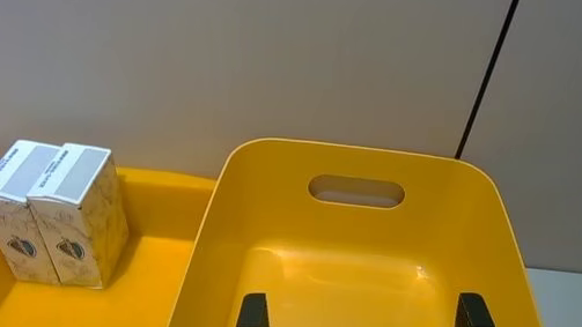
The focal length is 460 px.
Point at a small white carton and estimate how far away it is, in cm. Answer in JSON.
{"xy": [74, 199], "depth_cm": 30.1}
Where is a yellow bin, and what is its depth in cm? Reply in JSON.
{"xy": [362, 274], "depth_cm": 41.6}
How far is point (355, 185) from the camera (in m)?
0.38
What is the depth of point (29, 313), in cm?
34.9
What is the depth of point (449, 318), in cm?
38.6
